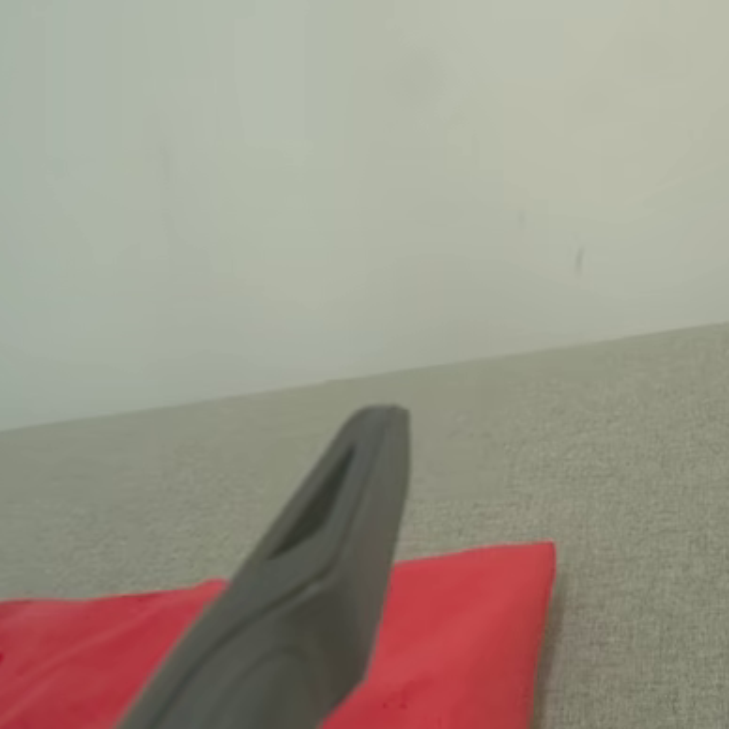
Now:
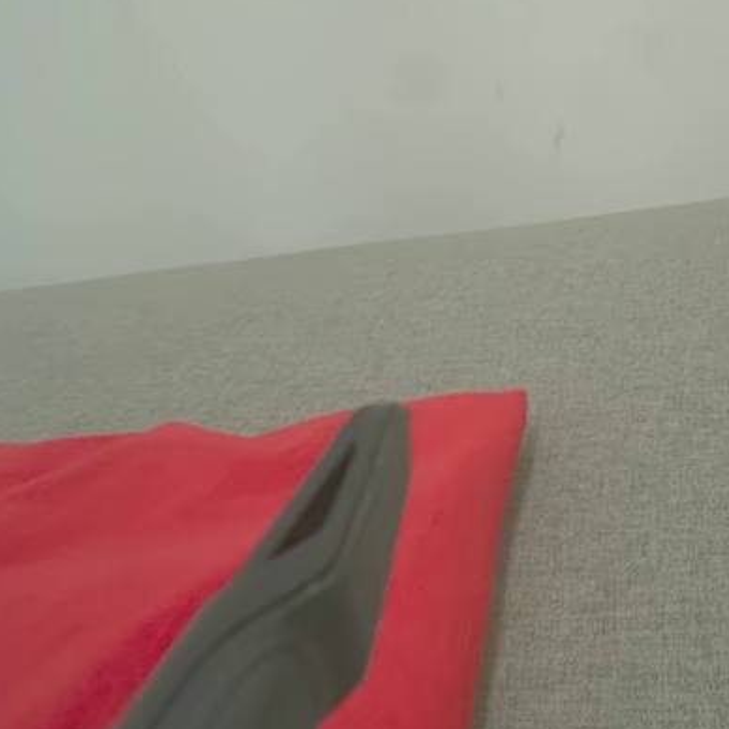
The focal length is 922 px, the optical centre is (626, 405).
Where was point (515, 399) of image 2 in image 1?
[544, 549]
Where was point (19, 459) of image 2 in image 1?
[67, 619]
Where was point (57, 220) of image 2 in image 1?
[97, 351]
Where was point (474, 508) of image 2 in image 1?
[507, 668]
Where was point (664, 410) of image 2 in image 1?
[688, 555]
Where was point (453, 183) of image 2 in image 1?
[477, 306]
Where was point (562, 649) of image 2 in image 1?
out of view
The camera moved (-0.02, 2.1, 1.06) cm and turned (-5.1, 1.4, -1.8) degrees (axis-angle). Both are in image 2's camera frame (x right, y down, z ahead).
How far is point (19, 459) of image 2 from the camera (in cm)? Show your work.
In image 1: (67, 619)
Lens distortion: small
With the camera's turn undone = (67, 619) rotated by (5.1, -1.4, 1.8) degrees = (40, 519)
Shift in y = 519 − 459 = 60 px
Pixels from centre = 519 − 405 = 114 px
Depth = (focal length × move down − pixels from centre × move ahead) / shift = (922 × 2.1 − 114 × 1.06) / 60 = (1936.2 − 120.84) / 60 = 1815.36 / 60 = 30.3 cm
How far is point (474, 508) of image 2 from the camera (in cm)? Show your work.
In image 1: (507, 668)
Lens distortion: small
With the camera's turn undone = (507, 668) rotated by (5.1, -1.4, 1.8) degrees = (480, 578)
Shift in y = 578 − 508 = 70 px
Pixels from centre = 578 − 405 = 173 px
Depth = (focal length × move down − pixels from centre × move ahead) / shift = (922 × 2.1 − 173 × 1.06) / 70 = (1936.2 − 183.38) / 70 = 1752.82 / 70 = 25.0 cm
